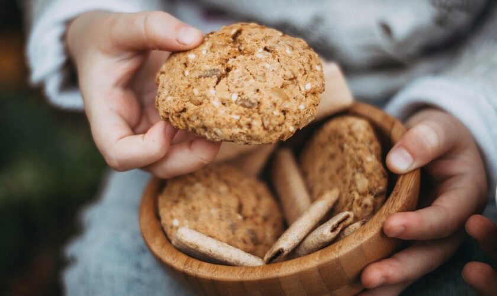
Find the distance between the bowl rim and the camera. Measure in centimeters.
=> 26.4 cm.
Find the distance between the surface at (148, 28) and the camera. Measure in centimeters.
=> 30.2 cm.
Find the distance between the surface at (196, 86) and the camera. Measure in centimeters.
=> 27.5 cm.
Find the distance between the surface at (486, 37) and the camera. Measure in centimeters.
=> 39.4 cm.
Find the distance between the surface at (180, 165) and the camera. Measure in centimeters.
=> 30.4 cm.
